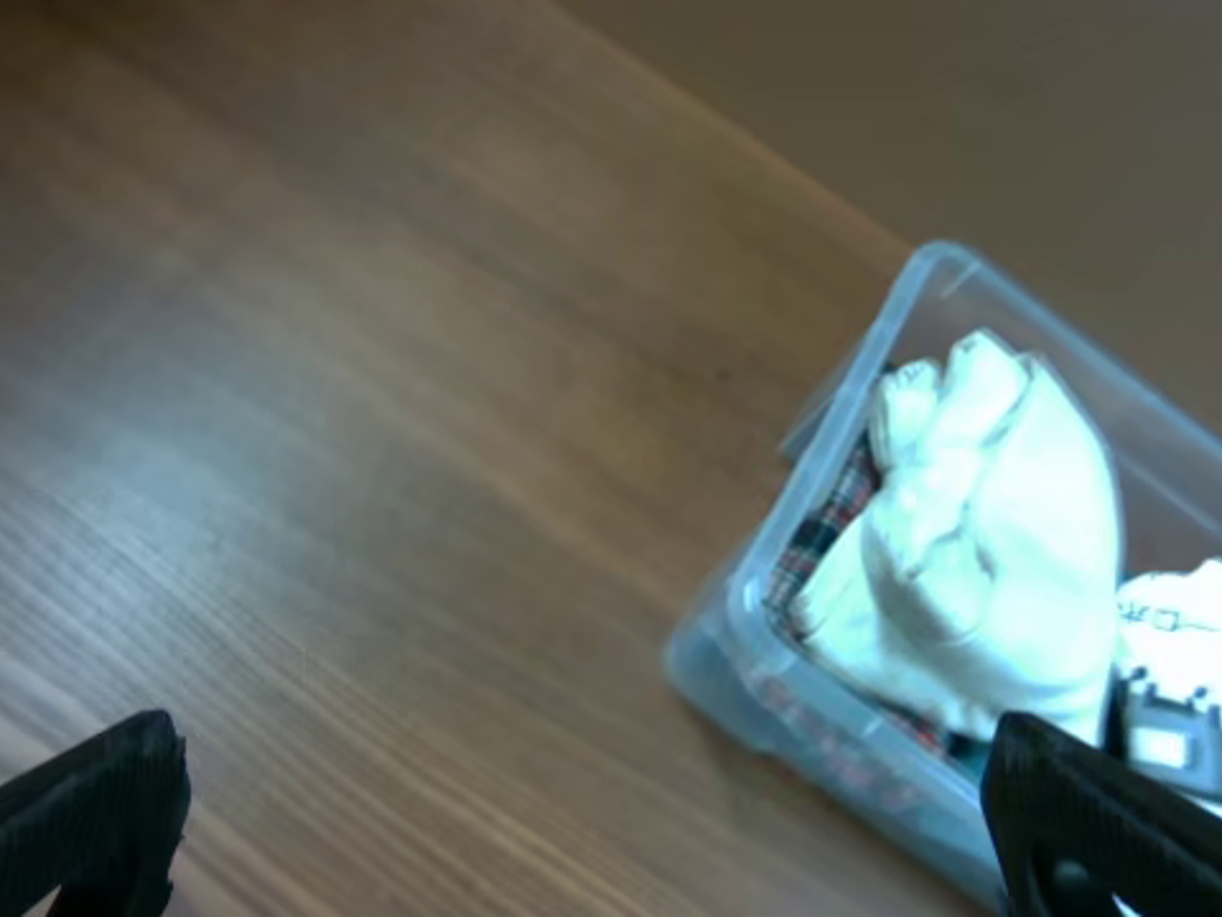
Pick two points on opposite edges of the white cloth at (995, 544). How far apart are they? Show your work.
True span ≈ 18.8 cm
Endpoints: (929, 718), (1058, 380)
Span in pixels = √((1058 − 929)² + (718 − 380)²) = 362 px
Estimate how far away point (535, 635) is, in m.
0.433
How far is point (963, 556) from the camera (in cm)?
36.9
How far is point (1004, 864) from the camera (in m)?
0.092
